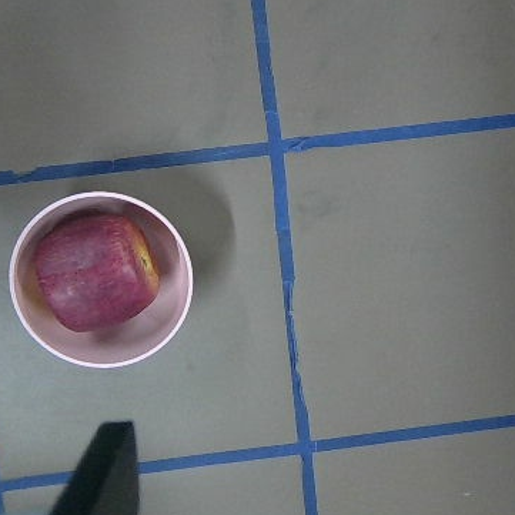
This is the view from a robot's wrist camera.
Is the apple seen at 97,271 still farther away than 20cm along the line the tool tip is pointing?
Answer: yes
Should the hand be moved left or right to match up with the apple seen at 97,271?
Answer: Compared with the jaws, the apple seen at 97,271 is off to the left.
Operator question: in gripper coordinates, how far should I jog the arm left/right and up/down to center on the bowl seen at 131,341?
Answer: Aligning the claw with the bowl seen at 131,341 in the tool frame takes 12.0cm left and 7.4cm down.
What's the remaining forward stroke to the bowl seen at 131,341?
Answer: Depth-wise, along the approach, the bowl seen at 131,341 lies in front of the fingers by 28.7cm.
